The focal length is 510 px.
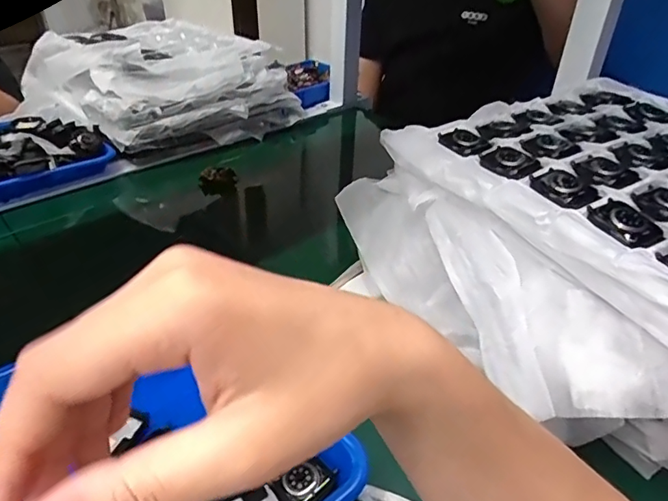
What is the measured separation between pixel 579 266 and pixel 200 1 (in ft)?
5.517

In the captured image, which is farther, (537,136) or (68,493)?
(537,136)

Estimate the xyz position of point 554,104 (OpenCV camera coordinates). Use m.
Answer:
(0.235, -0.155, 0.550)

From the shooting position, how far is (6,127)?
30.00 inches

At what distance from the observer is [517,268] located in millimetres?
403

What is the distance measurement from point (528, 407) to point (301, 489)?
16.5 centimetres

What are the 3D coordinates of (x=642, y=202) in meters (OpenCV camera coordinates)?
(0.226, -0.035, 0.377)

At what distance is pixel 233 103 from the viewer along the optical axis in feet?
2.634

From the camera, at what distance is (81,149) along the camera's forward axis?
2.382 ft

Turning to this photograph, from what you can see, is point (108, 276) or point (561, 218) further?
point (108, 276)

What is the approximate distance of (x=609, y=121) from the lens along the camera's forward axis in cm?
48.4

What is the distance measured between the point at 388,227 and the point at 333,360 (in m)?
0.347

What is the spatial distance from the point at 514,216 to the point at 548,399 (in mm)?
134

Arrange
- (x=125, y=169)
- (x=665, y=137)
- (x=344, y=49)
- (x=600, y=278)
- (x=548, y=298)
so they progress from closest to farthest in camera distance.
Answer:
(x=600, y=278) → (x=548, y=298) → (x=665, y=137) → (x=125, y=169) → (x=344, y=49)

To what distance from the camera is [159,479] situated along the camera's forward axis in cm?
13.3

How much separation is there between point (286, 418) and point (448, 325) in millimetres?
309

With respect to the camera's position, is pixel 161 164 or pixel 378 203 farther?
pixel 161 164

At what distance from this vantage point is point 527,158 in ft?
1.426

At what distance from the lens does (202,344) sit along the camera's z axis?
139 millimetres

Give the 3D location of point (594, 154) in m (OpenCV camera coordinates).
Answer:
(0.216, -0.079, 0.428)

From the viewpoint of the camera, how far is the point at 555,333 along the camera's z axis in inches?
14.38

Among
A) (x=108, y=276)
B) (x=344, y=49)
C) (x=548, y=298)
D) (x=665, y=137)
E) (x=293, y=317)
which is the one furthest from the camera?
(x=108, y=276)

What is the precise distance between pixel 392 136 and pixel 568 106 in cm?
18.6
